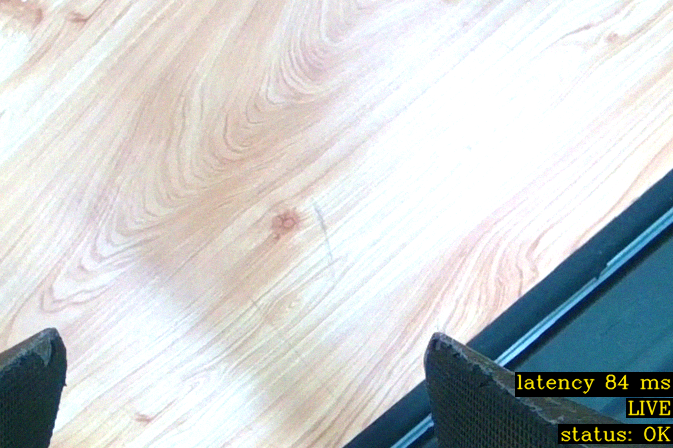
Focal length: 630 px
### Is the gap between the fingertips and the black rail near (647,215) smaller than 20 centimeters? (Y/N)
N

